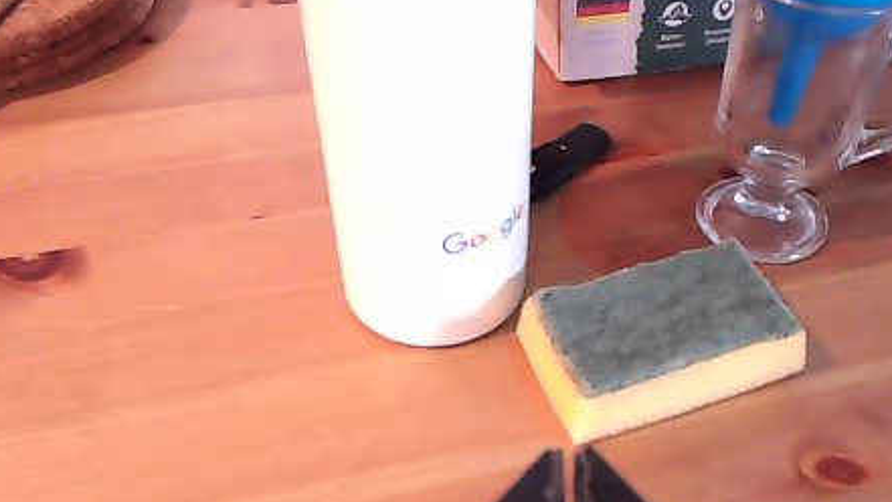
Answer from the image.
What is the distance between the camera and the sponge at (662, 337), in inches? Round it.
About 12 inches.
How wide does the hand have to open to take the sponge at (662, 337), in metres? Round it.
Somewhere near 0.06 metres.
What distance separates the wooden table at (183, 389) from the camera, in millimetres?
314 millimetres.
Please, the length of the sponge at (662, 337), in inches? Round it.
About 3 inches, I think.
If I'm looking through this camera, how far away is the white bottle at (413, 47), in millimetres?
It's roughly 247 millimetres from the lens.
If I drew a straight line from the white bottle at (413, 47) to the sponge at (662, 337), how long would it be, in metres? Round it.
About 0.12 metres apart.
